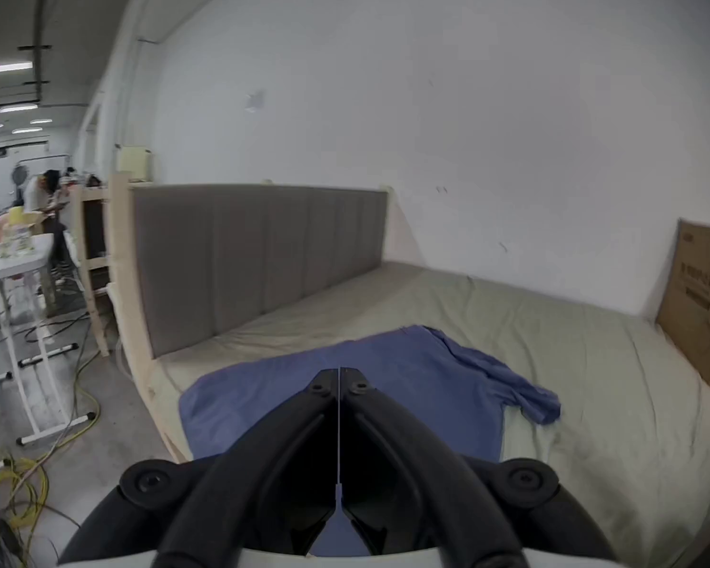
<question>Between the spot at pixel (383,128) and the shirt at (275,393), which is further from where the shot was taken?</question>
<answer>The spot at pixel (383,128)</answer>
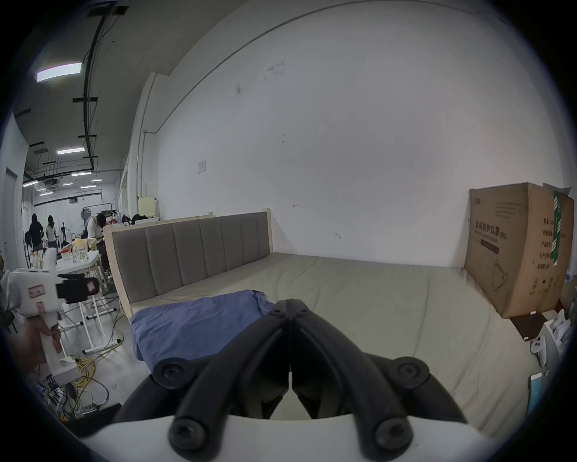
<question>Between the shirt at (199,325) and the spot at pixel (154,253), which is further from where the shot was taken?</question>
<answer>The spot at pixel (154,253)</answer>
